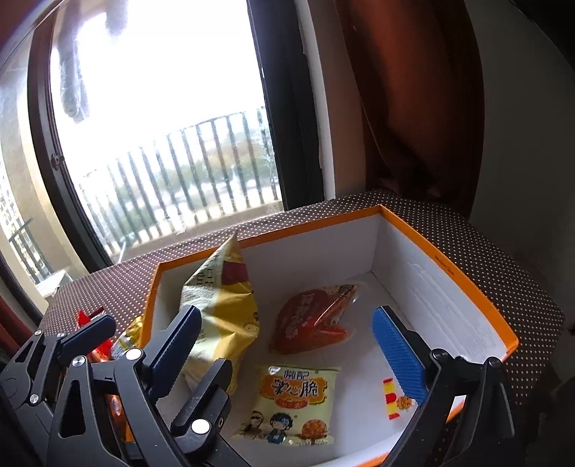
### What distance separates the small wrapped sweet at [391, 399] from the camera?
Approximately 6.7 in.

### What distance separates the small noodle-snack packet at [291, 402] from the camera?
Approximately 7.3 in.

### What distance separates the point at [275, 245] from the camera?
Approximately 9.9 in.

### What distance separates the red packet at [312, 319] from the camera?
Approximately 10.1 in.

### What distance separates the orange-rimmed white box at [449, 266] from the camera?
Approximately 6.7 in.

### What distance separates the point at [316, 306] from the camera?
Approximately 10.6 in.

